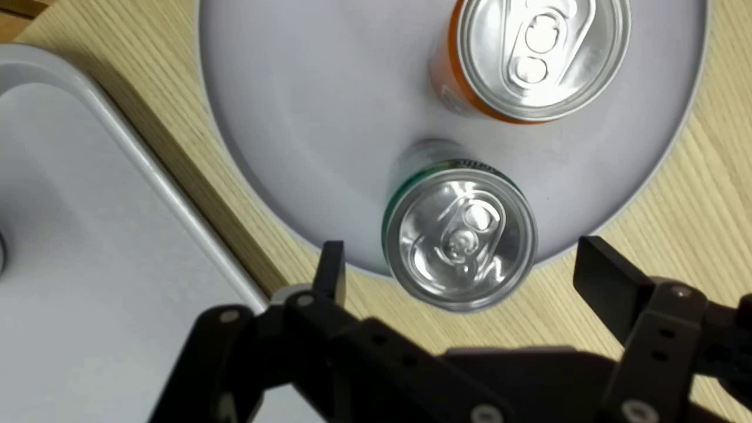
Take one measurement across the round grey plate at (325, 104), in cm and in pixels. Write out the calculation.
Physical size ≈ 25.1 cm
Edges: (222, 138), (674, 138)
Size in the image = 674 − 222 = 452 px
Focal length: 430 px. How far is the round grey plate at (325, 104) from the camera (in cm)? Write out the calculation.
Distance from the camera = focal length × physical size ÷ size in the image = 430 × 25.1 ÷ 452 = 23.9 cm
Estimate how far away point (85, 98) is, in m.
0.241
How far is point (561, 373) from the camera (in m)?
0.087
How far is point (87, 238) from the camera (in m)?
0.270
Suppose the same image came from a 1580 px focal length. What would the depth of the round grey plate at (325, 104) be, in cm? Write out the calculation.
Distance from the camera = focal length × physical size ÷ size in the image = 1580 × 25.1 ÷ 452 = 87.7 cm
